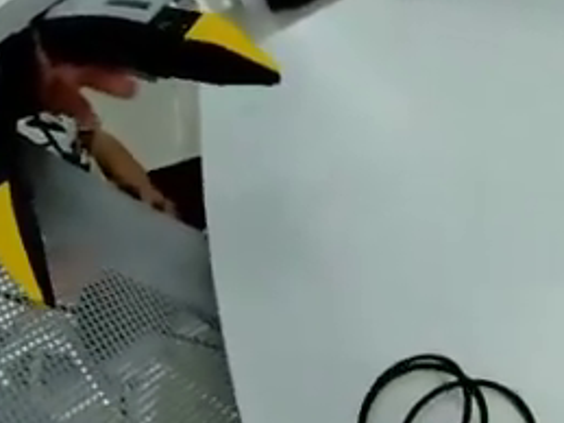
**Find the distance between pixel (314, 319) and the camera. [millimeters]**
It's about 187 millimeters away.

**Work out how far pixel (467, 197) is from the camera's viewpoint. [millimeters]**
Somewhere near 189 millimeters.

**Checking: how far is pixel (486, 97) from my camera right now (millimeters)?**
It's about 233 millimeters away.

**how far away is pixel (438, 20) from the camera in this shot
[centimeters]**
It's roughly 34.1 centimeters from the lens.

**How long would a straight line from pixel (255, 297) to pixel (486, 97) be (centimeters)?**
Roughly 16.3 centimeters.

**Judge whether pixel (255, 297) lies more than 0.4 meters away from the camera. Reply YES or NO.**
NO.

